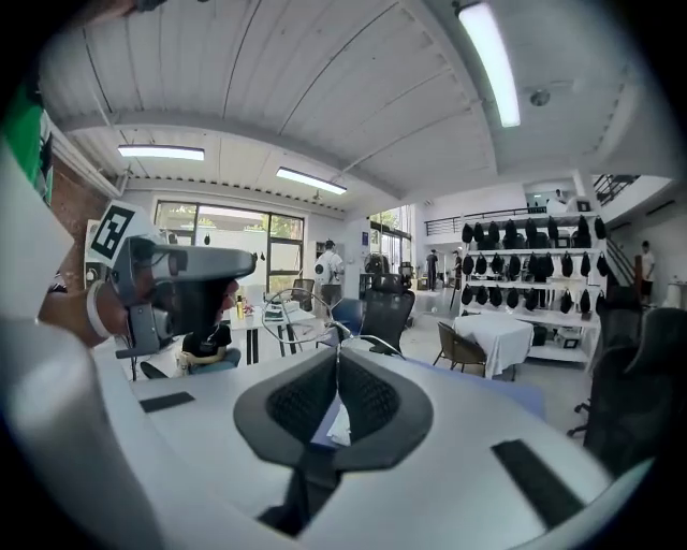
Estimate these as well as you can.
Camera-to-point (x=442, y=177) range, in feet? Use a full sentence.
From the viewpoint of this photo, point (x=442, y=177) is 8.3 feet away.
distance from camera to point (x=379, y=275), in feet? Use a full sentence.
Measured from the camera, point (x=379, y=275) is 5.1 feet away.
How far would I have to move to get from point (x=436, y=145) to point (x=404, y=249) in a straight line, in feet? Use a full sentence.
The distance from point (x=436, y=145) to point (x=404, y=249) is 13.5 feet.
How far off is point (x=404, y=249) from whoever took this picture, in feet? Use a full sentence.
The camera sees point (x=404, y=249) at a depth of 18.4 feet.
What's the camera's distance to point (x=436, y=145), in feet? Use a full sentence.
Point (x=436, y=145) has a depth from the camera of 5.7 feet.
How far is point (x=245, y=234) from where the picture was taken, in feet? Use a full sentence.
From the lens, point (x=245, y=234) is about 11.9 feet away.
